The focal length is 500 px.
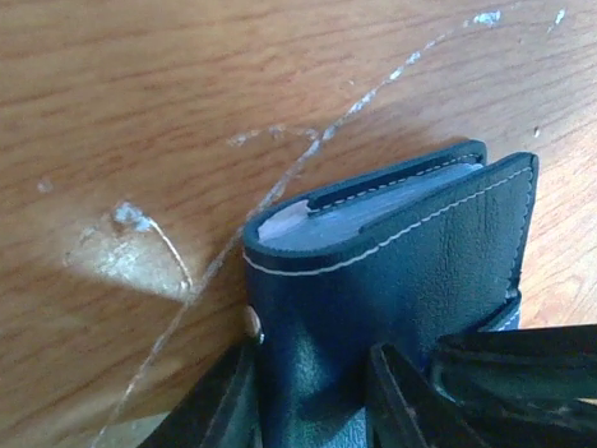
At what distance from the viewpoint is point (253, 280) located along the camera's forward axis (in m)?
0.078

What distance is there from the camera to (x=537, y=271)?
0.179 meters

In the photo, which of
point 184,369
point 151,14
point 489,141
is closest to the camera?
point 151,14

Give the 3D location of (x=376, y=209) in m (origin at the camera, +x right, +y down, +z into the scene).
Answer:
(0.014, -0.003, 0.090)

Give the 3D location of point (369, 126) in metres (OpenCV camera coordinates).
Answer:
(0.014, -0.019, 0.098)

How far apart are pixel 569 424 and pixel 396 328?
0.030 m

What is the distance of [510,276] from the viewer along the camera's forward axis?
0.122 m

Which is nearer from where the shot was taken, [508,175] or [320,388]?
[320,388]

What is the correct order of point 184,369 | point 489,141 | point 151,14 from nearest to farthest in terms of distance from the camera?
point 151,14, point 184,369, point 489,141

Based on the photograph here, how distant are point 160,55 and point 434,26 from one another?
0.060 metres

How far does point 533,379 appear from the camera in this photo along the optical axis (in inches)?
3.56

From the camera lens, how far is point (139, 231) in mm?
75

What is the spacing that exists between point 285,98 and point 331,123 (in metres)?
0.012

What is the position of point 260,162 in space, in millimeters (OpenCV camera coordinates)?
(-6, -10, 84)

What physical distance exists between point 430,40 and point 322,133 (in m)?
0.033

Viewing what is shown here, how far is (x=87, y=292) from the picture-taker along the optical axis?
7.3 centimetres

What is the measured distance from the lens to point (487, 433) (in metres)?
0.082

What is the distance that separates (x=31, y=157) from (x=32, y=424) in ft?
0.132

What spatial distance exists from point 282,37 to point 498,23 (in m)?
0.063

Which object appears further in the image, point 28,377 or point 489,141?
point 489,141

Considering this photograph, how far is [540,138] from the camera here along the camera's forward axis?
0.480ft

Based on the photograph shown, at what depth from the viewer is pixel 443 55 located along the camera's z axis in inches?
4.15
